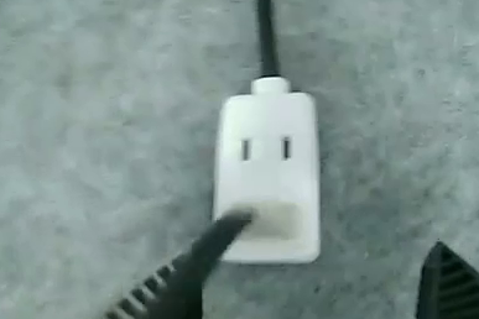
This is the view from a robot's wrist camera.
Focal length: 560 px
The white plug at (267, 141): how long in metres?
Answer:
0.058
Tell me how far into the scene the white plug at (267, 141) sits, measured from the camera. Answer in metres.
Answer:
0.167
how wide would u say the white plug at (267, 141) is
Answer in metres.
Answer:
0.030
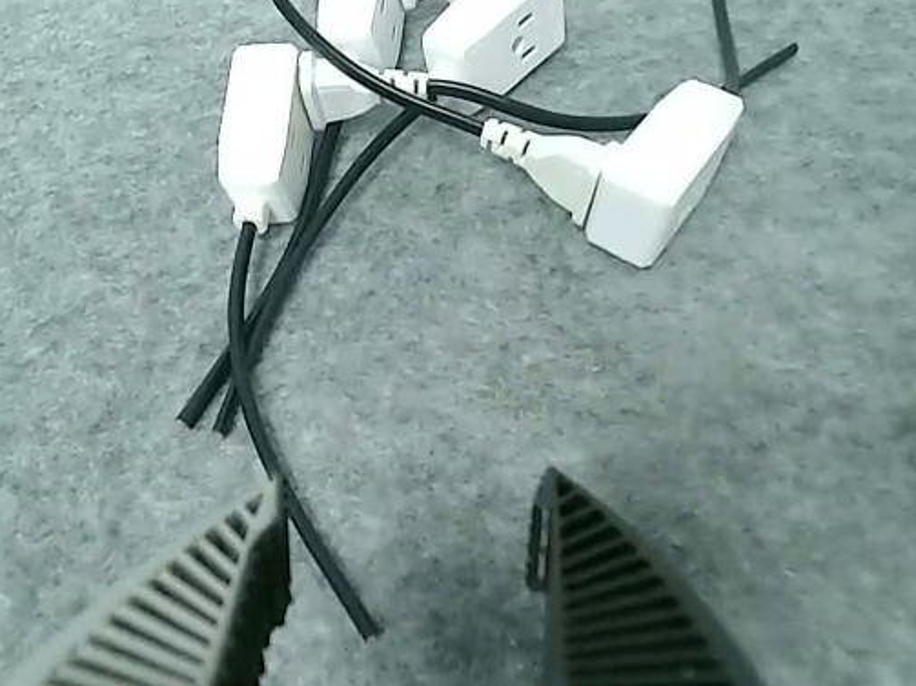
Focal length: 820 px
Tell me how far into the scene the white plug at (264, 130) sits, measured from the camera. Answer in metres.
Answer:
0.241
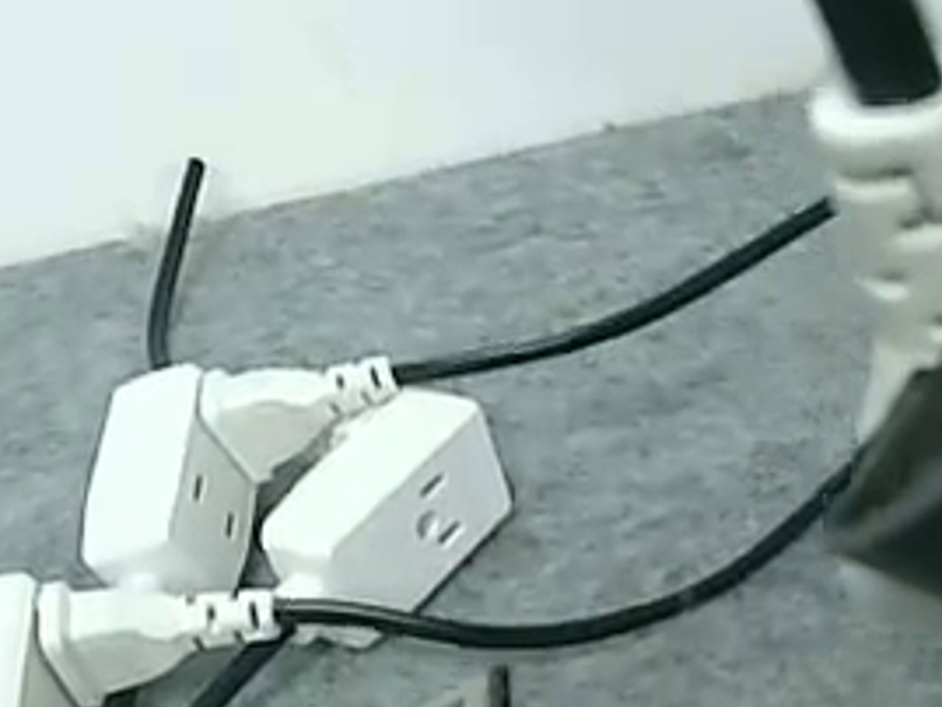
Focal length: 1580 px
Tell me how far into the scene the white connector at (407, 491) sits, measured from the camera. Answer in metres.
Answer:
0.301
